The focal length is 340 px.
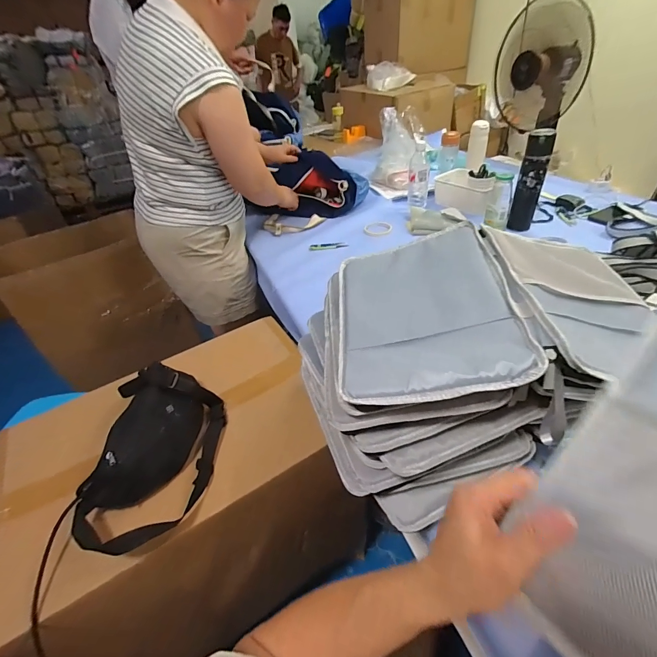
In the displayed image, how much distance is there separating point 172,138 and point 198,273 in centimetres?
35.2

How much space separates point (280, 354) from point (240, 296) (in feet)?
1.34

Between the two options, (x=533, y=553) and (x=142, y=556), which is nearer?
(x=533, y=553)

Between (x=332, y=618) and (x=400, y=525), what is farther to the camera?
(x=400, y=525)

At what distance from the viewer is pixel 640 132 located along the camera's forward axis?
1778mm

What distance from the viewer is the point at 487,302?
41.8cm

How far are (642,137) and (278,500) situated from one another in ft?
7.99

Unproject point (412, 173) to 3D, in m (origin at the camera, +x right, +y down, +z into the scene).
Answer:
(0.280, -0.517, 1.144)

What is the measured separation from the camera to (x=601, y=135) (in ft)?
6.24

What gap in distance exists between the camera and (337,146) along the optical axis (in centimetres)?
196.0

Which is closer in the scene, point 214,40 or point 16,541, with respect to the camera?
point 16,541

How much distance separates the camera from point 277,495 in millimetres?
600

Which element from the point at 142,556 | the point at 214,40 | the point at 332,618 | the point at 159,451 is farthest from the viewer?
the point at 214,40

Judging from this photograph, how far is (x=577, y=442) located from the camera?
0.23m

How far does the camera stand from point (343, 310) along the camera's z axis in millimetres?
498

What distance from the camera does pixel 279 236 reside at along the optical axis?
1176 mm

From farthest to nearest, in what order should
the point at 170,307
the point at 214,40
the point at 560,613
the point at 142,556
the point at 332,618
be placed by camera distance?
the point at 170,307 → the point at 214,40 → the point at 142,556 → the point at 332,618 → the point at 560,613

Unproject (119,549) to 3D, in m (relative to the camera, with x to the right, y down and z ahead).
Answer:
(-0.273, 0.289, 0.447)

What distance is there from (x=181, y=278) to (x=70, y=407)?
0.45 meters

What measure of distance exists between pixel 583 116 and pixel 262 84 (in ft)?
5.89

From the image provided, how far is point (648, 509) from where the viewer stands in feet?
0.69

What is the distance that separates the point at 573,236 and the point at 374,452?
0.96 meters

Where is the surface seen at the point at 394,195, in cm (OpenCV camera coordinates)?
(25.8, -52.0, 134.0)
